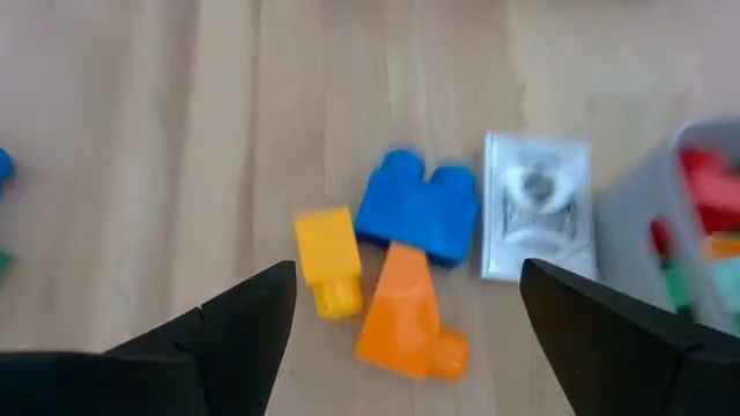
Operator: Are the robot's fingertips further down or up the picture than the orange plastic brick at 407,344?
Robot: up
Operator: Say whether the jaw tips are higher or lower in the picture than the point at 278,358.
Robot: higher
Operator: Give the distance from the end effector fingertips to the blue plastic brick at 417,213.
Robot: about 0.103 m
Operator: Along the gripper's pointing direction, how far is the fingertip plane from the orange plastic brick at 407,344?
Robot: about 0.058 m
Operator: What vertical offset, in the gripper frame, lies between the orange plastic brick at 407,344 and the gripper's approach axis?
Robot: down: 0.075 m
